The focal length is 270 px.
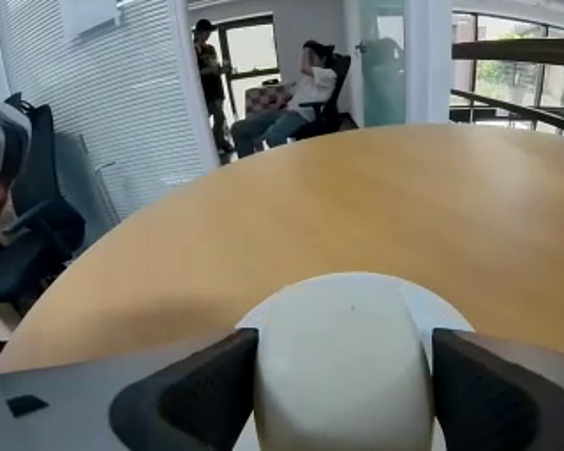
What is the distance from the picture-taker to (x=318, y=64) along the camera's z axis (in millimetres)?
1995

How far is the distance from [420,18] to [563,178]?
0.90 meters

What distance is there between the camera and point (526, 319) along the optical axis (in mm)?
126

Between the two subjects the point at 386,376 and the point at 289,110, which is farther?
the point at 289,110

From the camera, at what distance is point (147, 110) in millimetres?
1096

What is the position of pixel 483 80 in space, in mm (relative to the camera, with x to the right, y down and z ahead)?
(3569, -2658, 3494)

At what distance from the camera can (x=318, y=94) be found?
6.523 ft

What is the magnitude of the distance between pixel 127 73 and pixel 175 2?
35.8cm

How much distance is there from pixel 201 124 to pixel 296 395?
119.5cm

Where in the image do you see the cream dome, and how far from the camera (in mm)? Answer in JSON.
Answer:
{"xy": [342, 353], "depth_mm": 79}

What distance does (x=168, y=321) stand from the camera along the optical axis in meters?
0.21

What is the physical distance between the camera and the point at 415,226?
0.787ft

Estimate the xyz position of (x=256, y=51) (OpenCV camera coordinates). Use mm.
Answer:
(-502, -2651, 3697)

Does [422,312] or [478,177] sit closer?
[422,312]

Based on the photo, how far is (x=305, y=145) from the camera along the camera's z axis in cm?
54.2

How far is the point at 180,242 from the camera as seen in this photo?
0.31 meters

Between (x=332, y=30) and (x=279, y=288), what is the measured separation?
423.3 centimetres

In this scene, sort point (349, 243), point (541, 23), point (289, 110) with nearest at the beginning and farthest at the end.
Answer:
point (349, 243) → point (289, 110) → point (541, 23)
